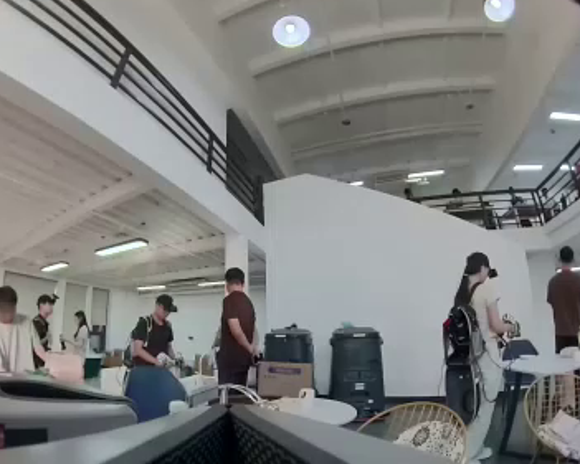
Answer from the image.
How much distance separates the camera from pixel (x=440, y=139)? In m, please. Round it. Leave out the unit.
6.69
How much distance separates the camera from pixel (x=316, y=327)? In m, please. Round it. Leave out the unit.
3.36
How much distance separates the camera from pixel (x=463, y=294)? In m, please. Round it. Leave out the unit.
1.64
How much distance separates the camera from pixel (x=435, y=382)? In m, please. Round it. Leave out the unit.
2.83
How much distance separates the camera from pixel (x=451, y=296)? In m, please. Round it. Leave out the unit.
3.21
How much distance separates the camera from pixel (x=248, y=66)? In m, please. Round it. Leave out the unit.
5.06
